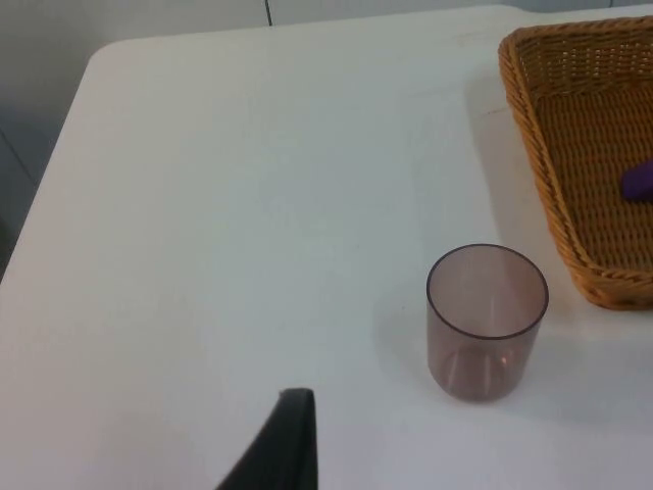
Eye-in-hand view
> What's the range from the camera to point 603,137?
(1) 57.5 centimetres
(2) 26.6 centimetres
1
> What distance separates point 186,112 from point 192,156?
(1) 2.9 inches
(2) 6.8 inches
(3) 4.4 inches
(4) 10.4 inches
1
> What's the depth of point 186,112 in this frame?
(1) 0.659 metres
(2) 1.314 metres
1
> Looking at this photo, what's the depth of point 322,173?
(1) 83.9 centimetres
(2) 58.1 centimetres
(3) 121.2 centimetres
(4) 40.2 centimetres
2
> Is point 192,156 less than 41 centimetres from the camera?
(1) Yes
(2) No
2
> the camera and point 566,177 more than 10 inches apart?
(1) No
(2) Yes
2
